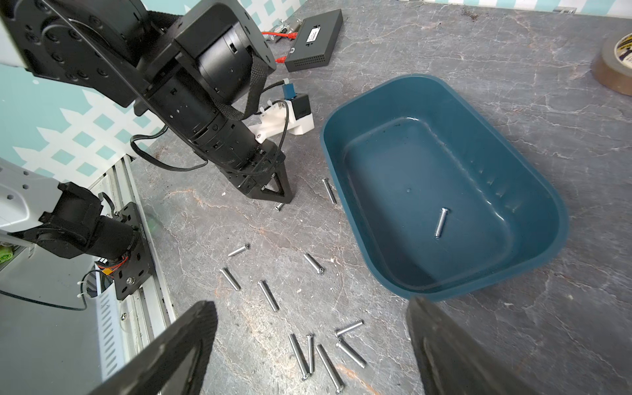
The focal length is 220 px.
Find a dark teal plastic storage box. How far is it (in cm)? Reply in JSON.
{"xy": [415, 154], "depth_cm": 31.1}
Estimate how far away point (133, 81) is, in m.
0.184
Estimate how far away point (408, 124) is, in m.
0.337
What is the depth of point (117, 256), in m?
0.394
